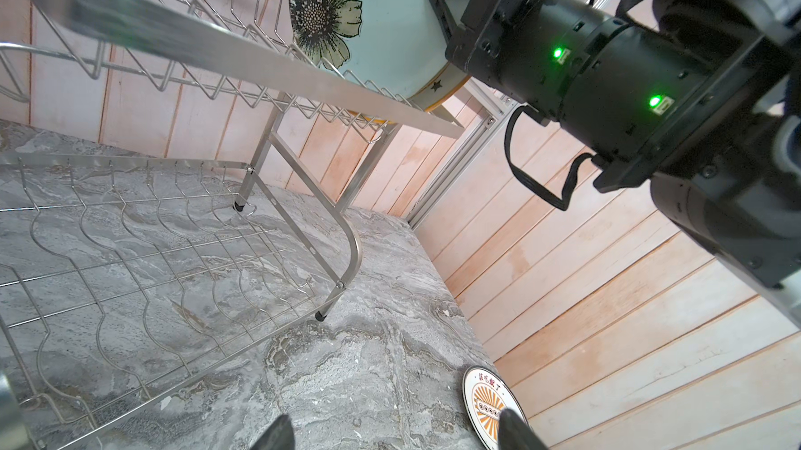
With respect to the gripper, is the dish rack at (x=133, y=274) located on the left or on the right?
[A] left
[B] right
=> A
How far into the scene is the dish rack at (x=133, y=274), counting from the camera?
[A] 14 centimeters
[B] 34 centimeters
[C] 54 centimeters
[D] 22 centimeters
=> B
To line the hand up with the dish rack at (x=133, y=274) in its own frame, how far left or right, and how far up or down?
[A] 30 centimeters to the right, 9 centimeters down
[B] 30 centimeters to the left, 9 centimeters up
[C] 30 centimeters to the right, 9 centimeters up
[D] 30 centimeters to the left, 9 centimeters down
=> D
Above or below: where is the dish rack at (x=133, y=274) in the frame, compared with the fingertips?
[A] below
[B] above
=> B
